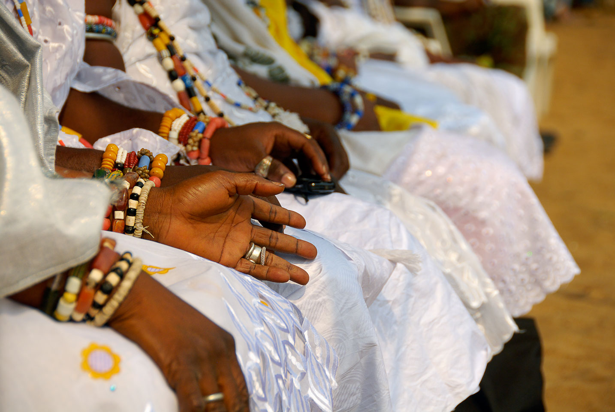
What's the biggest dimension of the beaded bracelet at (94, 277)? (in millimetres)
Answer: 82
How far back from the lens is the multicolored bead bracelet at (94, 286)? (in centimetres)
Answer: 62.7
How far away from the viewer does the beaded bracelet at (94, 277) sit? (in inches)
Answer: 24.6
